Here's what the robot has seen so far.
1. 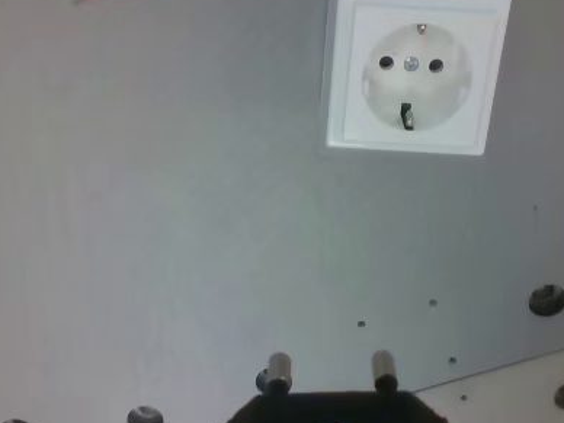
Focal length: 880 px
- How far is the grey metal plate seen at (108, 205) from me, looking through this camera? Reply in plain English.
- The grey metal plate seen at (108, 205) has a depth from the camera of 15.7 inches.
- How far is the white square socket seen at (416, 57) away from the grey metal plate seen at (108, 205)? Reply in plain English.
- As the crow flies, the white square socket seen at (416, 57) to the grey metal plate seen at (108, 205) is 6.2 inches.
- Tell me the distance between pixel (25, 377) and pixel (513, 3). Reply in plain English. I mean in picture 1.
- The distance separating pixel (25, 377) and pixel (513, 3) is roughly 11.4 inches.
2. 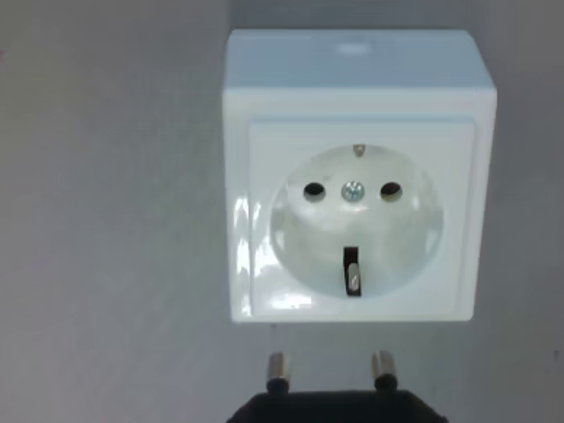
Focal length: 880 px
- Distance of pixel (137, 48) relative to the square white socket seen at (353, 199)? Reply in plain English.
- Between the square white socket seen at (353, 199) and pixel (137, 48), the distance is 2.8 inches.
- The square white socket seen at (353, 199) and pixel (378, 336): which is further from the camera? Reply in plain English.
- Checking the square white socket seen at (353, 199) against pixel (378, 336), the farther from the camera turns out to be pixel (378, 336).
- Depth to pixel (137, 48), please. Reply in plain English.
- From the viewpoint of this photo, pixel (137, 48) is 9.2 inches away.
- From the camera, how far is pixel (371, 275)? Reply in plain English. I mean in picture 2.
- Pixel (371, 275) appears at a camera distance of 8.3 inches.
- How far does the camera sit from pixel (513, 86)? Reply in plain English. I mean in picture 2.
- Relative to the camera, pixel (513, 86) sits at a depth of 9.3 inches.
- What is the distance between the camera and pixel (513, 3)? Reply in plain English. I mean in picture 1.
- Pixel (513, 3) appears at a camera distance of 13.9 inches.
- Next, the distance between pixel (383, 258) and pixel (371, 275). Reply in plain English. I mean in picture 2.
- Measured in 3D, the distance from pixel (383, 258) to pixel (371, 275) is 0.2 inches.
